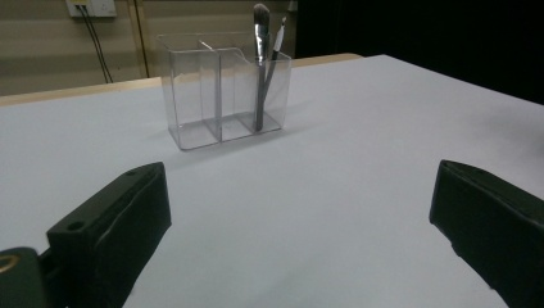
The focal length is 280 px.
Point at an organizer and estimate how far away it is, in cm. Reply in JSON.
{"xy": [208, 66], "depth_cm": 24.9}
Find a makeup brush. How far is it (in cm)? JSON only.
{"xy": [261, 13], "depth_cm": 31.1}
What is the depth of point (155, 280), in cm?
17.2
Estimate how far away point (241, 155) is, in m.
0.290
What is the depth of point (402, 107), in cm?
43.3
